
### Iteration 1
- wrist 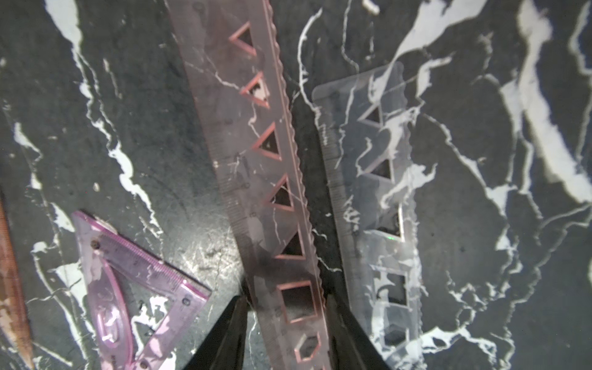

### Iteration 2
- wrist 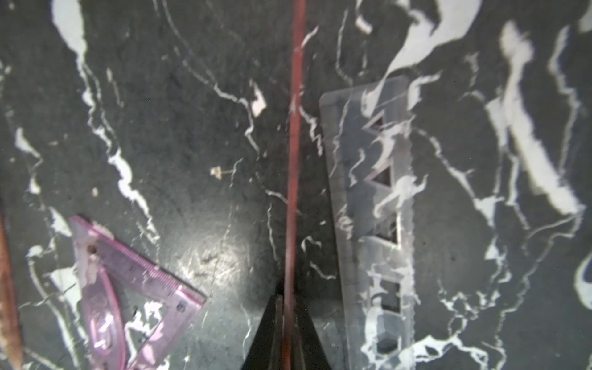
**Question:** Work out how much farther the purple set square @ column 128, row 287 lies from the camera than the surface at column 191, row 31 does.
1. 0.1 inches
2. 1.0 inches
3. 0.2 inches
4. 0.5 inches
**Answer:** 2

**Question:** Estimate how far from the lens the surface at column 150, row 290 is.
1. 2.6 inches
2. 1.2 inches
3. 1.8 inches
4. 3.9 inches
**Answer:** 4

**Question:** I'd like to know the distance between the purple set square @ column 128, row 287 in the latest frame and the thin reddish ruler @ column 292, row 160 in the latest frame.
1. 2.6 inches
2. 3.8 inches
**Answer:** 2

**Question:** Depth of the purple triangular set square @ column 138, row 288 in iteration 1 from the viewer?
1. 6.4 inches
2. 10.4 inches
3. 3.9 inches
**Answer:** 3

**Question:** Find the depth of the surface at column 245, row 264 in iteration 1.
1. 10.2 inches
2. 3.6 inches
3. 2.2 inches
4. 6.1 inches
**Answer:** 2

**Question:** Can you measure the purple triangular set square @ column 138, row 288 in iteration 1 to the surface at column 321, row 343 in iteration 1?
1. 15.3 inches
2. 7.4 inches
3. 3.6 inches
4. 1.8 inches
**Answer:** 3

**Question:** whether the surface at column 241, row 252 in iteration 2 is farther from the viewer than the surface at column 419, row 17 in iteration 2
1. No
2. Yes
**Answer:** 2

